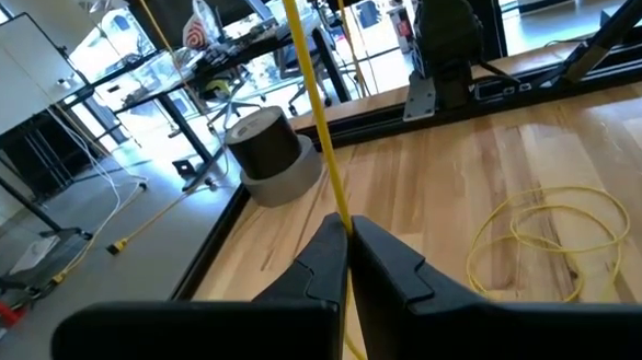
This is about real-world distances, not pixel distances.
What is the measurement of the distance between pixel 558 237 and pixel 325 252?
0.929ft

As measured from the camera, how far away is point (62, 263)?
2592mm

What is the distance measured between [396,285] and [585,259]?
27.6cm

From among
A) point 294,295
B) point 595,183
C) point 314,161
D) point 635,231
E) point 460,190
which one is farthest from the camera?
point 314,161

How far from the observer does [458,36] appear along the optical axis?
0.408 m

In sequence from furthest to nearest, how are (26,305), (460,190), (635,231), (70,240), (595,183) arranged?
1. (70,240)
2. (26,305)
3. (460,190)
4. (595,183)
5. (635,231)

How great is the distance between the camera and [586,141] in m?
0.340

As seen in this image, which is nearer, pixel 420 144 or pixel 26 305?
pixel 420 144

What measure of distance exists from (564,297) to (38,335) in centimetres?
271.6

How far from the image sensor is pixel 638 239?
10.26 inches

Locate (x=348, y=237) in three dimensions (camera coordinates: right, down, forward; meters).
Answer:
(0.007, 0.015, 0.091)

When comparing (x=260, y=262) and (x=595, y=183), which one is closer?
(x=595, y=183)

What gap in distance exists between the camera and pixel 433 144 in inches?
17.20

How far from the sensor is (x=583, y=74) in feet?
1.273

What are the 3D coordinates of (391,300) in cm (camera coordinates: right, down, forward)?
(1.3, 2.3, 6.8)

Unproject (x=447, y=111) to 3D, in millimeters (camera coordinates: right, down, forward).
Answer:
(161, -88, 453)

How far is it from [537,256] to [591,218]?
0.177ft

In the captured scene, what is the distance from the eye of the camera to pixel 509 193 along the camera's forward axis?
0.338 meters

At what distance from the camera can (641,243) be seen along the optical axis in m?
0.258

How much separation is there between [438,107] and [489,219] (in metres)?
0.190

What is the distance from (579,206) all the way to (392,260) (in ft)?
0.985

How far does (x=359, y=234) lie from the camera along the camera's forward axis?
0.300ft

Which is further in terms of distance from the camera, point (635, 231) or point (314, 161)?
point (314, 161)
